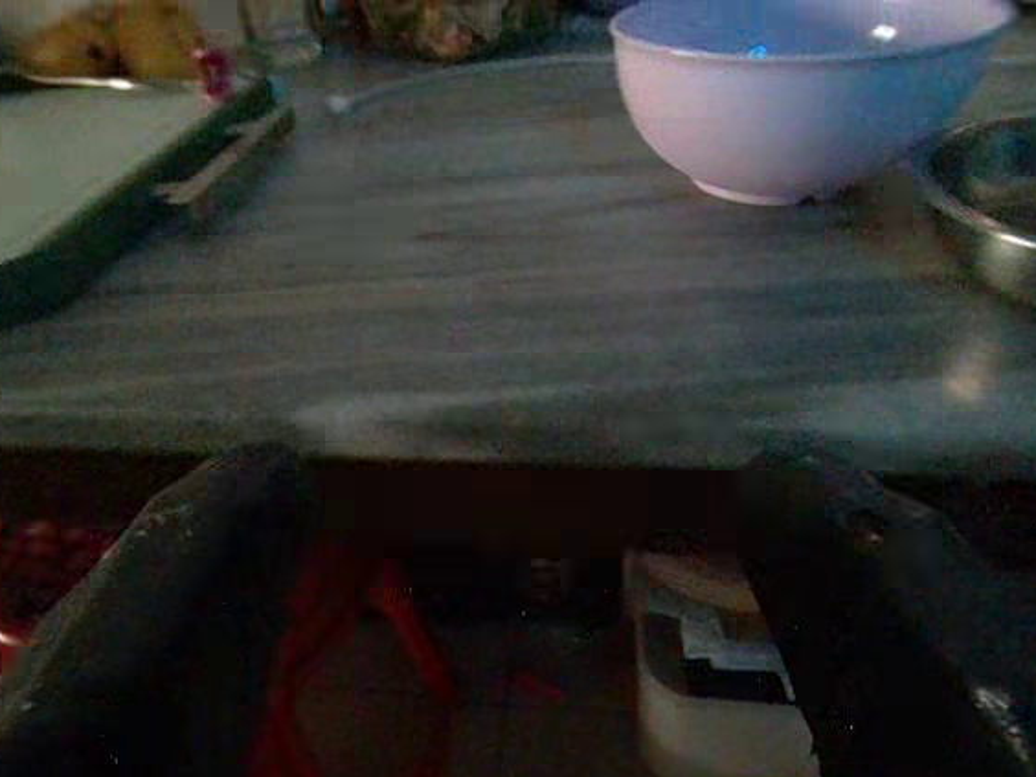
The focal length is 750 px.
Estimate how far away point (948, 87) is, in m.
0.225
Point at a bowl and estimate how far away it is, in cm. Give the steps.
Pixel: (776, 100)
Edge pixels: (625, 102), (961, 102)
Size in pixels = 961 - 625 = 336 px
True size ≈ 10.7 cm
Depth = focal length × true size / size in pixels = 750 × 10.7 / 336 = 23.9 cm
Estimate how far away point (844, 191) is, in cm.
26.3
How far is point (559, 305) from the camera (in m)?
0.226
